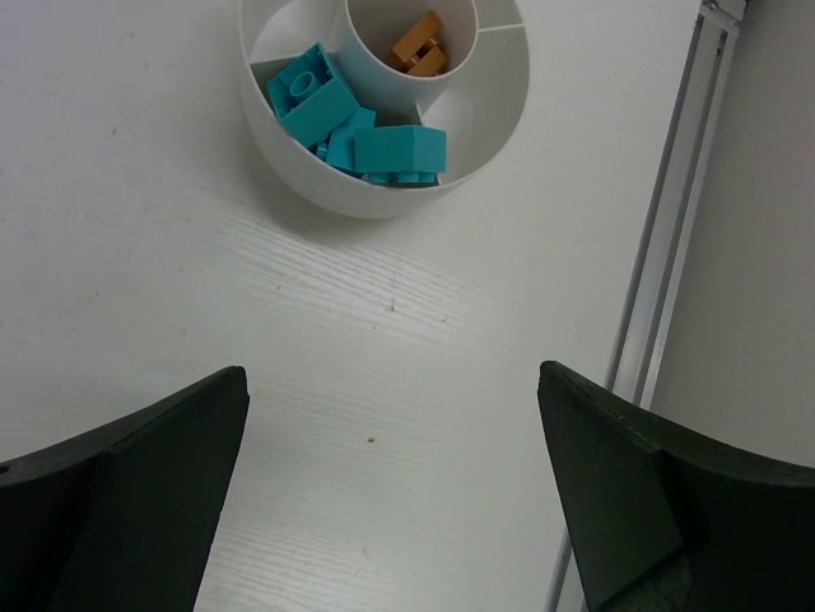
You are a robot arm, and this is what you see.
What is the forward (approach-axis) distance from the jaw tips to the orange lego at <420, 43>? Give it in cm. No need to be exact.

That'd be 18 centimeters.

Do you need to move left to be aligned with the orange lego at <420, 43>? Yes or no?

no

